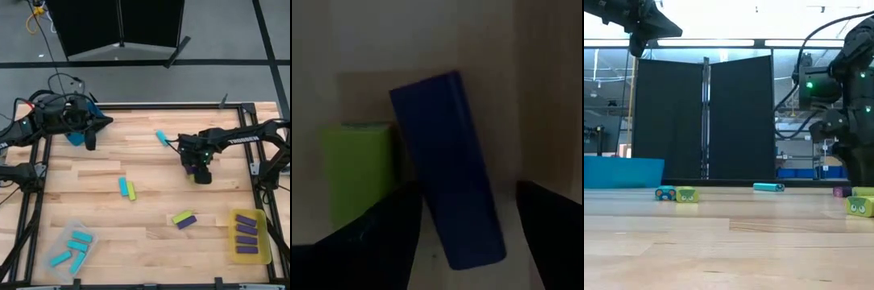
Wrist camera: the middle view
The purple block at x=446, y=164 from the lime green block at x=355, y=174, distance?
A: 2 centimeters
B: 3 centimeters
C: 1 centimeter
Answer:
B
Depth of the lime green block at x=355, y=174 from the viewer?
A: 10 centimeters
B: 6 centimeters
C: 4 centimeters
Answer:
A
The purple block at x=446, y=164 less wide than 1.4 centimeters?
A: No
B: Yes
Answer:
A
